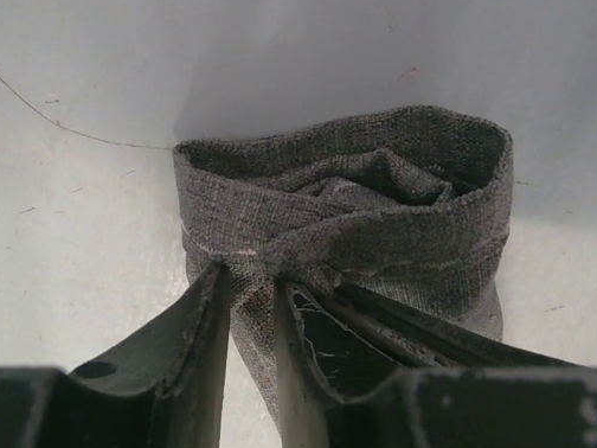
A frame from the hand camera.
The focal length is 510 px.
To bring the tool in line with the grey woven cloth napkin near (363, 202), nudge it right.
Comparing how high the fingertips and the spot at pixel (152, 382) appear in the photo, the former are higher.
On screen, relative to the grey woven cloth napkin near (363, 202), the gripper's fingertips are lower.
